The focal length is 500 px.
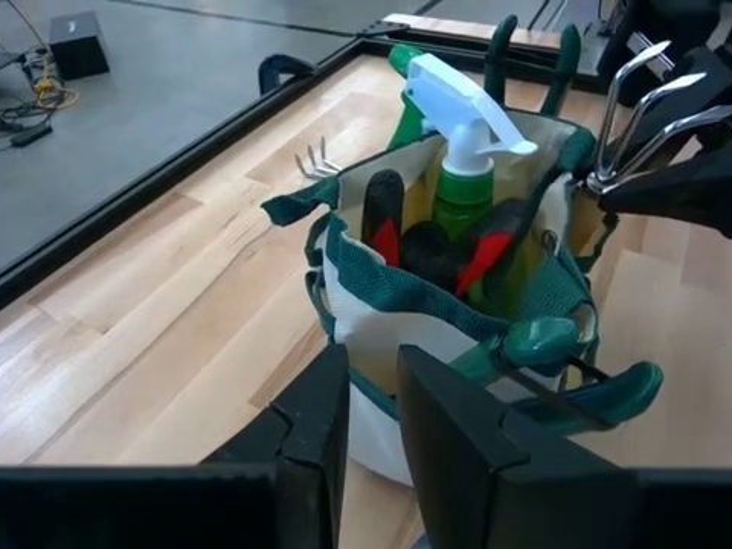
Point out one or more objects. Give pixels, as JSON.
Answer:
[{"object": "spray bottle", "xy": [461, 145]}]

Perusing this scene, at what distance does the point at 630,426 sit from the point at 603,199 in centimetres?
14.6

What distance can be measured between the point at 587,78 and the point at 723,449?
1.503 feet

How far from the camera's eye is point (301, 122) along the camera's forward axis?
0.57 meters

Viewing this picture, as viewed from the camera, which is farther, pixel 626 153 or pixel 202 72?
pixel 202 72

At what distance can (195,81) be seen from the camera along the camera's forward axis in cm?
271.9

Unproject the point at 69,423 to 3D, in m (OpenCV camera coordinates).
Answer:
(-0.191, 0.096, 0.301)

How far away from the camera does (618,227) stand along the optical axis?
428 mm

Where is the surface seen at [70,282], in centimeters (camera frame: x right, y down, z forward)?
(-24.5, 0.7, 39.1)

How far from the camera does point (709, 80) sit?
0.24m

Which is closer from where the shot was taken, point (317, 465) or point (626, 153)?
point (317, 465)

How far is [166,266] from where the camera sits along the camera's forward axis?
0.40 m

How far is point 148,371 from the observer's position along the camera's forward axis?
0.33 m

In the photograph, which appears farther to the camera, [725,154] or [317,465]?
[725,154]

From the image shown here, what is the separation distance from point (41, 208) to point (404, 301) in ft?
7.34

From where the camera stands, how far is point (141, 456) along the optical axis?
285 millimetres

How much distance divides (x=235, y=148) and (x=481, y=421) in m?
0.52

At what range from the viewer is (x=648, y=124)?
248 mm
